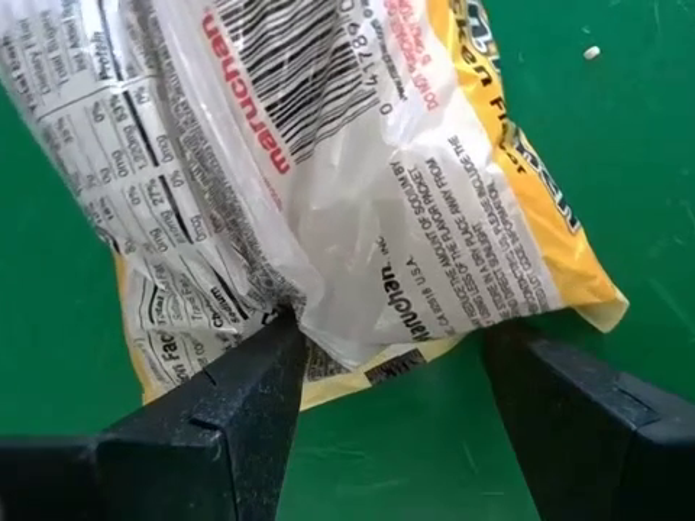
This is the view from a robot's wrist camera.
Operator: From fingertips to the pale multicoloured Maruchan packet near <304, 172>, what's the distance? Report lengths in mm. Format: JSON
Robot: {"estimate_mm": 47}
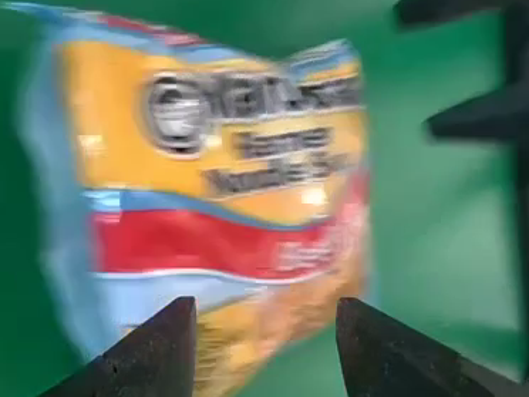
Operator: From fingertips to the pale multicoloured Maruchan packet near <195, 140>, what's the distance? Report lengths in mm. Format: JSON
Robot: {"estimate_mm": 47}
